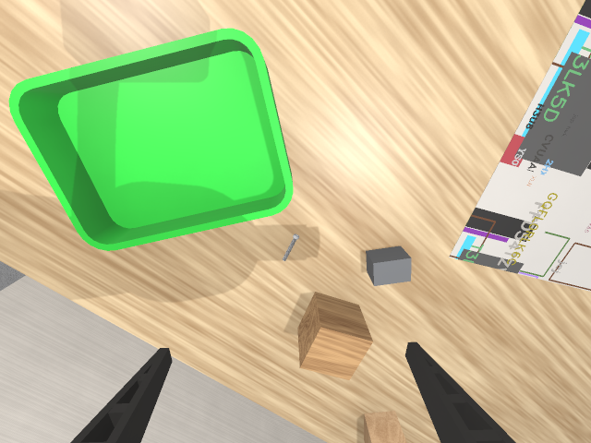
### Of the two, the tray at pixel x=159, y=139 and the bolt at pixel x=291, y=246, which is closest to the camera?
the tray

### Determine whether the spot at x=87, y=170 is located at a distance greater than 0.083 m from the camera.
yes

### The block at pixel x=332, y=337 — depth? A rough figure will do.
0.19 m

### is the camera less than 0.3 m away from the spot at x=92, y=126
yes

